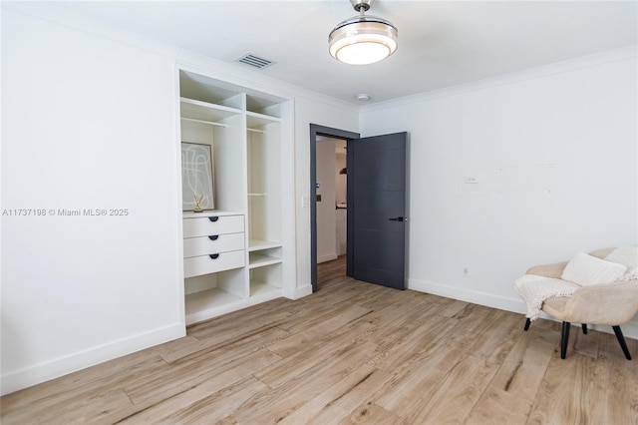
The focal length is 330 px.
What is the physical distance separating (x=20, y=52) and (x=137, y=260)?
5.20ft

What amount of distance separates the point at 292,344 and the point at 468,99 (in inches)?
128

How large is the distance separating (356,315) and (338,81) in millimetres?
2541

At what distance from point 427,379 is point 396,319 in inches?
41.5

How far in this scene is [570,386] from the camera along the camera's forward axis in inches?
85.4

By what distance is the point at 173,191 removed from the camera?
283 centimetres

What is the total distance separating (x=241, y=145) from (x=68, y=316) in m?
2.12

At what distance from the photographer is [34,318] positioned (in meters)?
2.20

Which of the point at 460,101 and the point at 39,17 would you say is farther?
the point at 460,101

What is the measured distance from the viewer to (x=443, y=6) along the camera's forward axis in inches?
84.8

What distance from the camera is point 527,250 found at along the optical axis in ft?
11.2

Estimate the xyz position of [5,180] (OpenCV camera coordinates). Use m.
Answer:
(-1.99, -0.21, 2.08)

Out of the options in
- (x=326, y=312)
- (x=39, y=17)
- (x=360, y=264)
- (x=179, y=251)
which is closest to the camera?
(x=39, y=17)

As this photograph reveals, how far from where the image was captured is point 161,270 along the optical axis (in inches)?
110

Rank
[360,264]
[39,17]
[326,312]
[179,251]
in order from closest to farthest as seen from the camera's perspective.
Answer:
[39,17] → [179,251] → [326,312] → [360,264]

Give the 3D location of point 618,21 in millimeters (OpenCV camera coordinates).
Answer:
(2163, -1379, 2365)

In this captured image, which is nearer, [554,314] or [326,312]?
[554,314]

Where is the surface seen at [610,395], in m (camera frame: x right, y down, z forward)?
(1.84, 1.16, 2.07)

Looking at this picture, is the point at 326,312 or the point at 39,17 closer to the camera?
the point at 39,17

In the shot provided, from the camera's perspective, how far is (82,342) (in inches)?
94.7

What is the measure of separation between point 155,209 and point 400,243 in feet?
9.48

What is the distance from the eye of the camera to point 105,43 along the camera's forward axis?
2441 mm

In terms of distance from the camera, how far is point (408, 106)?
4262 mm
